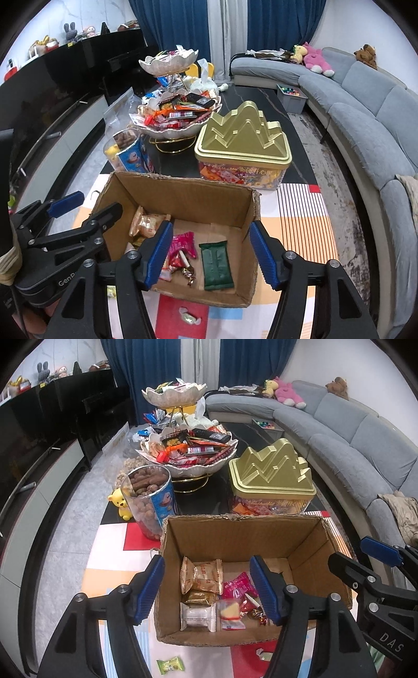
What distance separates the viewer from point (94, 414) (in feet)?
3.449

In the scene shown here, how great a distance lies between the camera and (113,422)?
53.47 inches

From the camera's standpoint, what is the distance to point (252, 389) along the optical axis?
155.6cm

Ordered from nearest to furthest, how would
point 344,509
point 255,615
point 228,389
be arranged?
point 255,615
point 344,509
point 228,389

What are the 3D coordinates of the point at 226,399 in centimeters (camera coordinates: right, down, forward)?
(21.0, -128.0, 141.0)

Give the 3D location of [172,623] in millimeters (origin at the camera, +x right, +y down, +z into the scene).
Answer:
(-44, 135, 167)

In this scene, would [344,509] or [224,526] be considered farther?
[344,509]

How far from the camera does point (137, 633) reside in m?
0.220

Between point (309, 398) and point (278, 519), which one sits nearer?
point (278, 519)

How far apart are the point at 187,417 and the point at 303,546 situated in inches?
28.24

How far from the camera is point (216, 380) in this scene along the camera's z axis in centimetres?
175.5

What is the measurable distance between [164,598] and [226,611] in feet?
0.400

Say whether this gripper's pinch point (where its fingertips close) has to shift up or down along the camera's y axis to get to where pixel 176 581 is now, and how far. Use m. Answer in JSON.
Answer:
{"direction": "down", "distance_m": 0.067}

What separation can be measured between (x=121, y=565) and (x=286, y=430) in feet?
5.531

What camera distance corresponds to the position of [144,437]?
1.805 feet

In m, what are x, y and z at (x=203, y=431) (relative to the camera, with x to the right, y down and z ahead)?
(-0.011, -0.269, 0.460)

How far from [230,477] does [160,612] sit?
0.975ft

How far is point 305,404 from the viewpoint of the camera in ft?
4.643

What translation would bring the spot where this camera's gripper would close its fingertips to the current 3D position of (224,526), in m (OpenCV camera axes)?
(0.023, -0.021, 0.081)

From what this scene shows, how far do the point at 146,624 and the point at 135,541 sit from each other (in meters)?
0.191

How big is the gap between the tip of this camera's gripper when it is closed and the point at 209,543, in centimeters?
11.5

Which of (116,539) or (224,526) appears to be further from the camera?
(116,539)

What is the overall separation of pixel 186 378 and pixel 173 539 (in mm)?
2450

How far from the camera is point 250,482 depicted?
307 mm

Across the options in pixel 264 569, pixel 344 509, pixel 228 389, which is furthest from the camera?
pixel 228 389

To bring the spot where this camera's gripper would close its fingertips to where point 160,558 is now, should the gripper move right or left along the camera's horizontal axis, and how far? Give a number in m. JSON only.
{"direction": "left", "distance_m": 0.034}

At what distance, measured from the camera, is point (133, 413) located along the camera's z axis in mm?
1877
